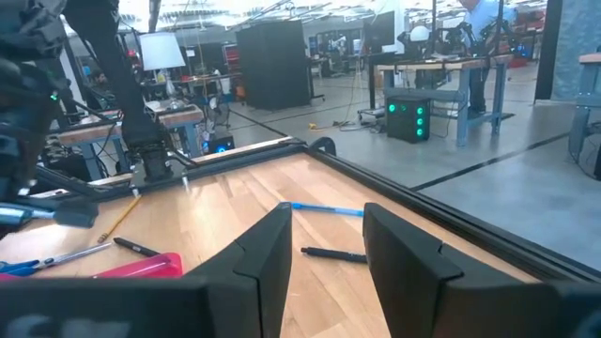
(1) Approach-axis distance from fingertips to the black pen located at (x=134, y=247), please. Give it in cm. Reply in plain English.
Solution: The black pen located at (x=134, y=247) lies ahead of the gripper tips, along the gripper axis, by 28.8 centimeters.
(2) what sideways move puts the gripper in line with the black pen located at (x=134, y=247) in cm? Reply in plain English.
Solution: Laterally, the black pen located at (x=134, y=247) lies away from the gripper tips by 26.1 centimeters to the left.
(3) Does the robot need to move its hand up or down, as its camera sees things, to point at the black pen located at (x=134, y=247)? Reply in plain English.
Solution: To point right at the black pen located at (x=134, y=247), the image-frame shift for the gripper is down.
